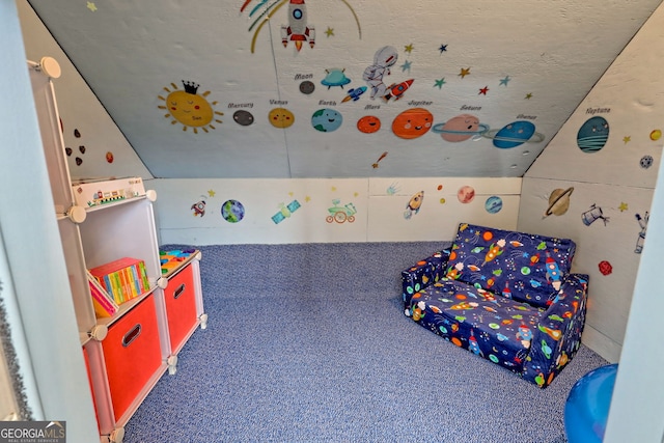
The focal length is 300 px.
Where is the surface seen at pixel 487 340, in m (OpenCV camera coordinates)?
(0.92, 0.71, 1.78)

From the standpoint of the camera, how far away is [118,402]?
1351 mm

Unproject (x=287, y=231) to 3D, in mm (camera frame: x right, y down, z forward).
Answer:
(-391, 92, 2662)

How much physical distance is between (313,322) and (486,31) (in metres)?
2.09

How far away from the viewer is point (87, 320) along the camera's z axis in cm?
116

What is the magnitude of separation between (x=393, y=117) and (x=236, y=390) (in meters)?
1.90

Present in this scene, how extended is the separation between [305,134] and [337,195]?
0.66 metres

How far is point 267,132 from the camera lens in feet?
6.88

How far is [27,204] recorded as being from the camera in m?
0.47

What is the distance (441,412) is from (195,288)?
1.73 meters

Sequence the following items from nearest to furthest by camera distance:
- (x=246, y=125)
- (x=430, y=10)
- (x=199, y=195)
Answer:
1. (x=430, y=10)
2. (x=246, y=125)
3. (x=199, y=195)

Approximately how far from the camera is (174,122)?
200 cm

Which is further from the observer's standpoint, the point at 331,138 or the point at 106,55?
the point at 331,138

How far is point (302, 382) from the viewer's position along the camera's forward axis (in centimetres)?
167

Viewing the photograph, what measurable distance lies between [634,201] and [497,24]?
1.25 meters

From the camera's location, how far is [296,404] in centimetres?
152

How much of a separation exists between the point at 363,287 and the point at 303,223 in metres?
0.78

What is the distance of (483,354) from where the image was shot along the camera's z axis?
72.2 inches

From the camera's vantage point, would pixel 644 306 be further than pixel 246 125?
No

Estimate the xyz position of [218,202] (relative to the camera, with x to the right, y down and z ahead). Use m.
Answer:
(-0.97, -0.16, 2.57)

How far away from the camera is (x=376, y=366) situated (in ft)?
5.90

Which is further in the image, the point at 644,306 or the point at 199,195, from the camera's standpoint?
the point at 199,195

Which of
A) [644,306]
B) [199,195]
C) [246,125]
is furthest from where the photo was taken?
[199,195]
